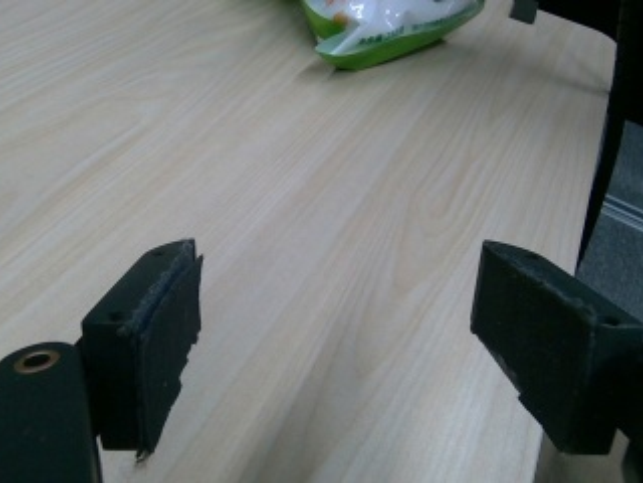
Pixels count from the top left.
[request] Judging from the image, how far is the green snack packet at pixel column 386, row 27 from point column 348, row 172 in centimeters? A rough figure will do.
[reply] 11cm
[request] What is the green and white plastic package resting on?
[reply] It is resting on a light wood-grain tabletop.
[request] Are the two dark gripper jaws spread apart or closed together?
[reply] The two gripper jaws are spread apart.
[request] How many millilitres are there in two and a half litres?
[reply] 2,500 millilitres
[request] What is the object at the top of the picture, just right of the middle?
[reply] It is a green and white plastic packet, only partly in view.
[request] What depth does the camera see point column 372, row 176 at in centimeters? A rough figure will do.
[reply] 23cm
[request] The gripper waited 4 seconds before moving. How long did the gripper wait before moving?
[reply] 4 seconds
